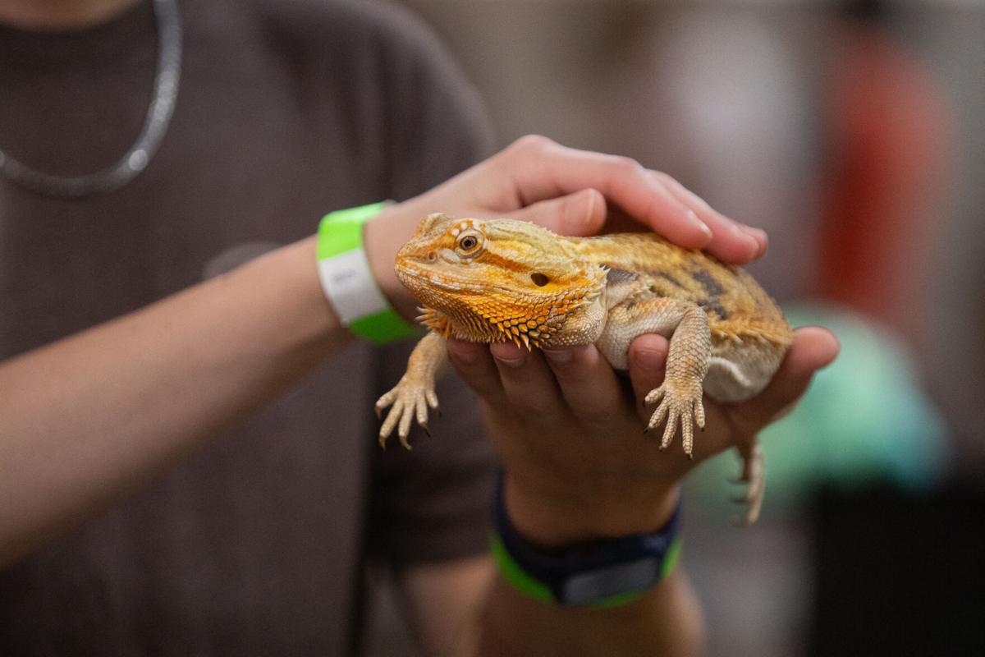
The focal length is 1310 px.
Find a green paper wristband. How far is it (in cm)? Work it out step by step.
Position in the image: (355, 277)
Opposite edges: (332, 212), (380, 342)
Span in the image = √((380 - 332)² + (342 - 212)²) = 139 px
Physical span ≈ 5.5 cm
Distance from the camera = focal length · physical span / span in the image = 1310 · 5.5 / 139 = 51.8 cm
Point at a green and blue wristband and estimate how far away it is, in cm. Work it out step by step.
Position in the image: (586, 563)
Opposite edges: (493, 559), (675, 566)
Span in the image = √((675 - 493)² + (566 - 559)²) = 182 px
Physical span ≈ 7.6 cm
Distance from the camera = focal length · physical span / span in the image = 1310 · 7.6 / 182 = 54.7 cm
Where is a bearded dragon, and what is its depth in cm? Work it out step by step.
Position in the image: (591, 311)
Opposite edges: (399, 276), (783, 352)
Span in the image = √((783 - 399)² + (352 - 276)²) = 391 px
Physical span ≈ 14.6 cm
Distance from the camera = focal length · physical span / span in the image = 1310 · 14.6 / 391 = 48.9 cm
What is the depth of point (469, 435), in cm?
66.9
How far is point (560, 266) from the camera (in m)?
0.476
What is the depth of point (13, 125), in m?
0.571
